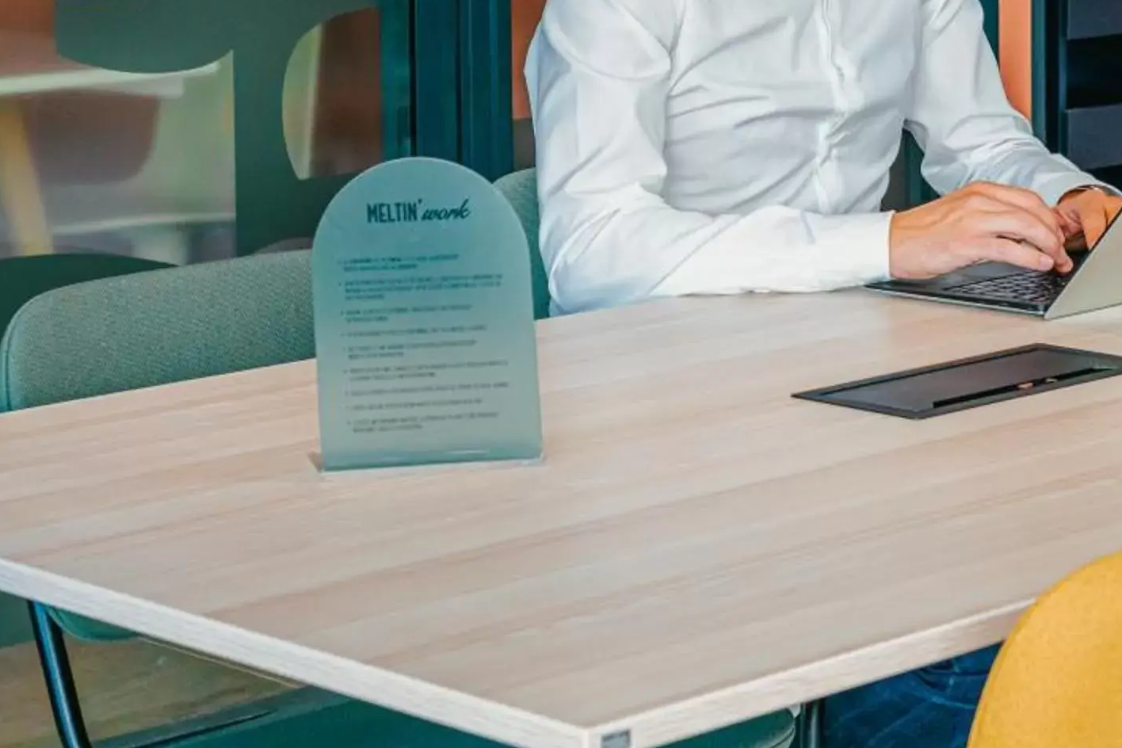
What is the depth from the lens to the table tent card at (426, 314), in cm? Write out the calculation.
Opposite edges: (426, 156), (426, 466)
True size across the view ≈ 18.6 cm
Size in the image = 466 − 156 = 310 px
Focal length ≈ 2740 px
Depth = focal length × true size / size in the image = 2740 × 18.6 / 310 = 164.4 cm
